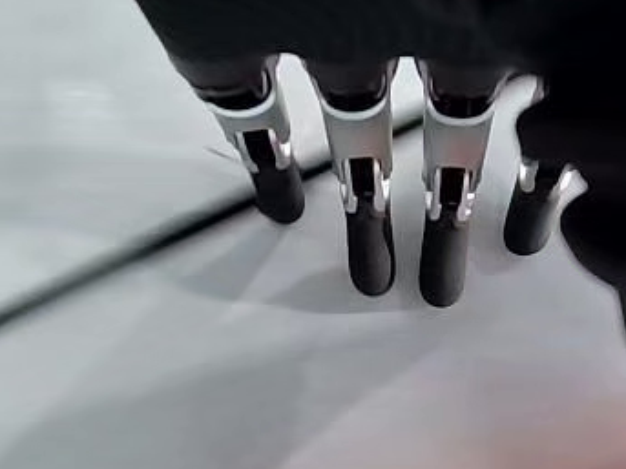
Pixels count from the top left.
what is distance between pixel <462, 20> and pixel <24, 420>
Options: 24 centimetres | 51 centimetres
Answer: 24 centimetres
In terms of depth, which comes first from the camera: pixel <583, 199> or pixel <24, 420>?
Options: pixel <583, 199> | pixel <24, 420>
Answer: pixel <583, 199>
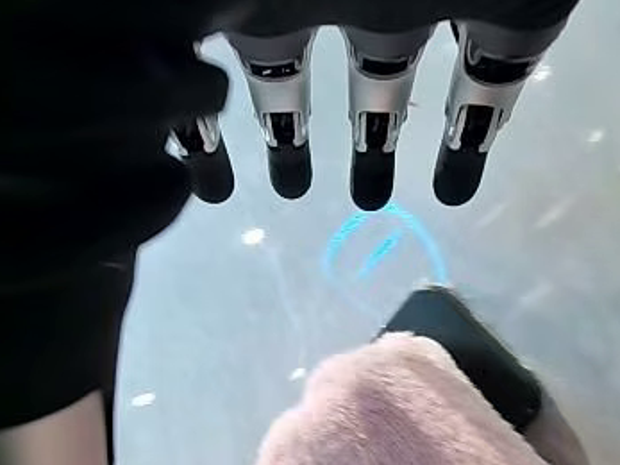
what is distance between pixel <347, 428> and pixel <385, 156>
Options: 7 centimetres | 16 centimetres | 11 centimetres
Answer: 11 centimetres
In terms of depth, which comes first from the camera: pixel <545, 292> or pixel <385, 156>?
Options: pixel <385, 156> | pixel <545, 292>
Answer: pixel <385, 156>
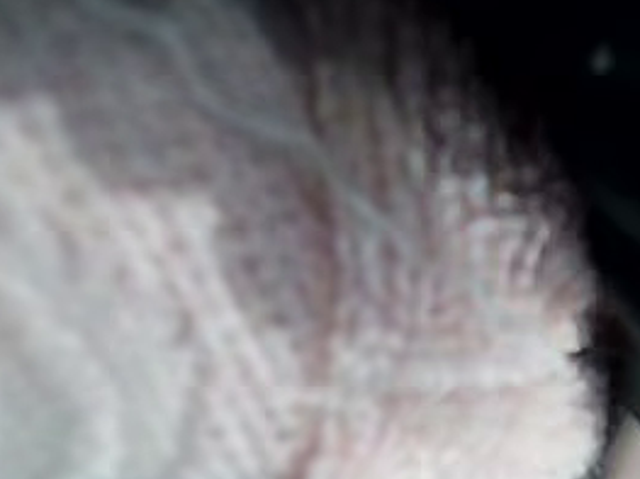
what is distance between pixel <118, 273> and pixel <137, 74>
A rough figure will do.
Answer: 2 centimetres
